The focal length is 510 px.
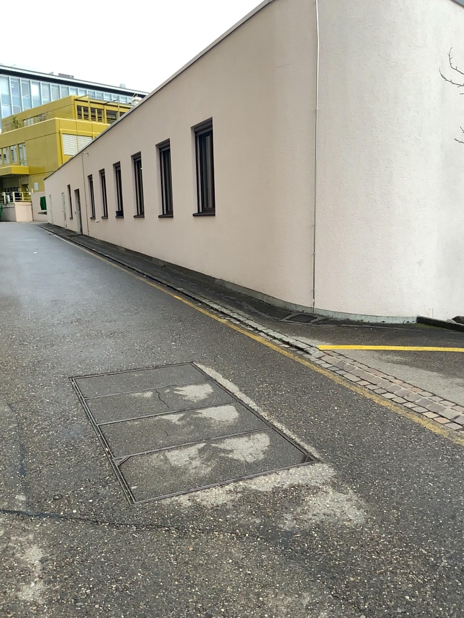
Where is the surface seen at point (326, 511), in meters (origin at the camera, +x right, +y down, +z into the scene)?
(0.49, 1.09, 2.67)

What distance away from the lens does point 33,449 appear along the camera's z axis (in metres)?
3.30

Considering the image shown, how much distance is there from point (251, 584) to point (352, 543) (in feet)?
1.82

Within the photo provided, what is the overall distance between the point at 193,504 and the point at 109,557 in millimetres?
551

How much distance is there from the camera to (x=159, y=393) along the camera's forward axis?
14.2 ft

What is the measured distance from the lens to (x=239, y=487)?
2.90 m

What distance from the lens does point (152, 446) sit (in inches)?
133

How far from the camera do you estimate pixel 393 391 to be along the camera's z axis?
443cm

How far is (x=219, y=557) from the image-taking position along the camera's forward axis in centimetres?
230

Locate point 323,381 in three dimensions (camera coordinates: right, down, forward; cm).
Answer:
(85, 72, 470)

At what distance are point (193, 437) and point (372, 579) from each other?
161cm

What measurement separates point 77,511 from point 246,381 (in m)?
2.27

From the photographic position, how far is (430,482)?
2936mm

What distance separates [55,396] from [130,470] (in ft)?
4.77

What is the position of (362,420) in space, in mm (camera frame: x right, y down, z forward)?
(977, 876, 3824)

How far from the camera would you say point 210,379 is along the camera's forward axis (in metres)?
4.72

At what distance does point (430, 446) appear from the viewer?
3.38 meters

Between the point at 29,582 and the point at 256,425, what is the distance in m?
1.93
